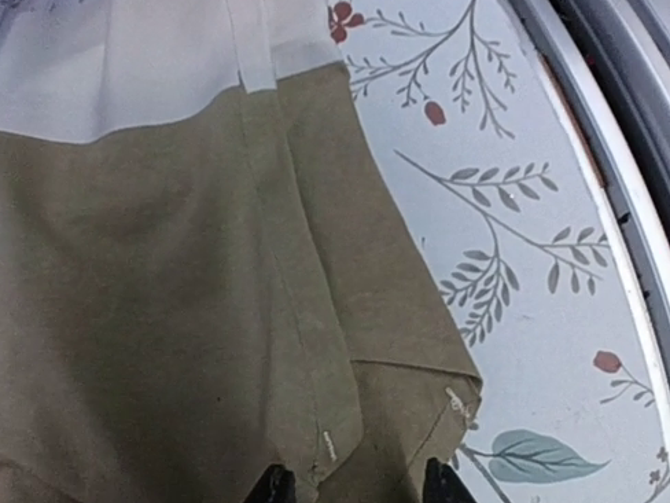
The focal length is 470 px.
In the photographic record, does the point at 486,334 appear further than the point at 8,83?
No

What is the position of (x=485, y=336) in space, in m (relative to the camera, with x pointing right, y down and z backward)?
(0.039, 0.022, -0.118)

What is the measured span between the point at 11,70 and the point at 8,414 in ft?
0.433

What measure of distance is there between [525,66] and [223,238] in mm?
108

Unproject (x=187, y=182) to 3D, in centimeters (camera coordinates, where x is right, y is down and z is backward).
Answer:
(-4.3, -2.0, -13.2)

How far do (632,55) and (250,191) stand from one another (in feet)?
0.457

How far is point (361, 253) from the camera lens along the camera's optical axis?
0.405 ft

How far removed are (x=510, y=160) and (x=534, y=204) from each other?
0.015 meters

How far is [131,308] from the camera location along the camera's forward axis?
126 mm

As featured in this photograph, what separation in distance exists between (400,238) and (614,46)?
0.113m

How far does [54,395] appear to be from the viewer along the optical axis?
116 mm

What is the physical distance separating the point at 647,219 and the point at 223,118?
0.469 ft

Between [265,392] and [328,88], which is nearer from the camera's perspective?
[265,392]

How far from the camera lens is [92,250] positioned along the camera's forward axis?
13.0cm

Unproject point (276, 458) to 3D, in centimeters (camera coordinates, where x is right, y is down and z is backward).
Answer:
(-1.5, 5.3, -11.2)

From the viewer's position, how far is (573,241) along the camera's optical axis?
12.0cm

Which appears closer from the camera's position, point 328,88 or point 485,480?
point 485,480

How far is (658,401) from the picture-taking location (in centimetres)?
10.5

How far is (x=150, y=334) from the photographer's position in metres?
0.124

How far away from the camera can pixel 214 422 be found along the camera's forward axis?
117 mm

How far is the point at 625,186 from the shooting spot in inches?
5.44
